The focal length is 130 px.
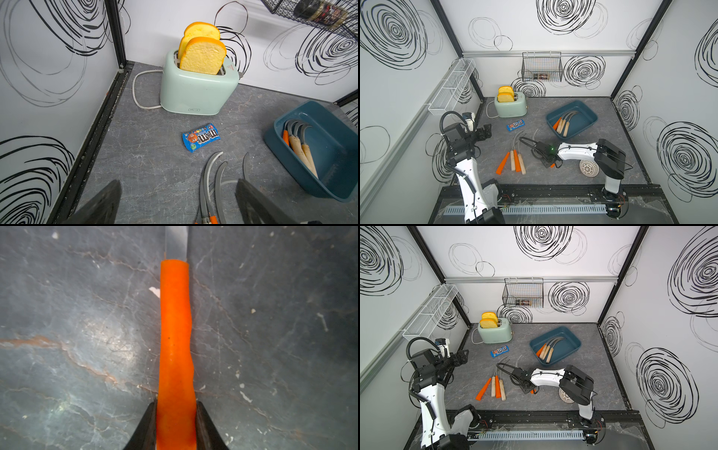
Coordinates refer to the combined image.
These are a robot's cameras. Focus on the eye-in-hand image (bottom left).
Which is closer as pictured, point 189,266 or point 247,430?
point 189,266

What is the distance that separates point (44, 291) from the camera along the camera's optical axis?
7.7 cm

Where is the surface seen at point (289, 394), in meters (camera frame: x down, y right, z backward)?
(0.042, 0.091, -0.100)

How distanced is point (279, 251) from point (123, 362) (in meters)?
0.121

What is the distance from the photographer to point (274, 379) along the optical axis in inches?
3.80

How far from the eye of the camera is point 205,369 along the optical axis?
0.092 metres

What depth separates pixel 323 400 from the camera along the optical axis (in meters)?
0.103

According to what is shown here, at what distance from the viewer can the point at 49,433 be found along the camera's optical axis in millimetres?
98

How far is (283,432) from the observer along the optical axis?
108mm

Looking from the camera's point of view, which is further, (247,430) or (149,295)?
(247,430)

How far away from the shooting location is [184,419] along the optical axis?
7.9 centimetres

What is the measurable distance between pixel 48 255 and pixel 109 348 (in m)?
0.060

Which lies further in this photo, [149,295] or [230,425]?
[230,425]

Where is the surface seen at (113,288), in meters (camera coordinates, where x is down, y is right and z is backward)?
(-0.029, -0.039, -0.078)

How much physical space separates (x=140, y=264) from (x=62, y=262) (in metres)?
0.046

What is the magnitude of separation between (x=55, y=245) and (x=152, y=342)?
0.249ft

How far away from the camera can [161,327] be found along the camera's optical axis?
0.079m

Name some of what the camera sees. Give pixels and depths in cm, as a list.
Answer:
- long blade (176, 241): 7.4 cm
- grey worktop (77, 323): 8.1 cm
